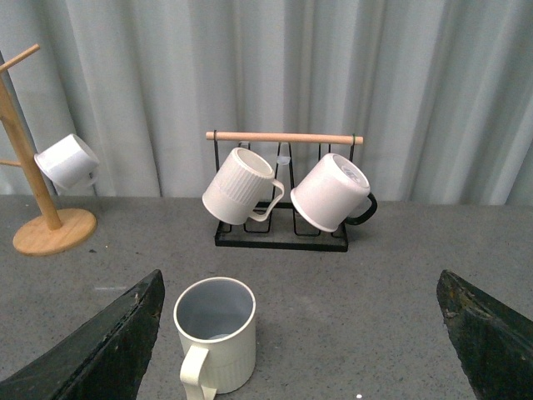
Euclidean distance, fingertips → the cup seen at (215, 308)? Roughly is fine.
Answer: ~31cm
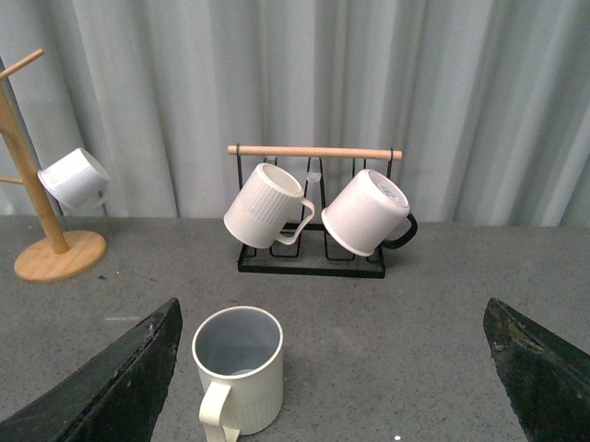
Euclidean distance, fingertips → the cup seen at (238, 341)? Roughly is fine.
Answer: ~31cm
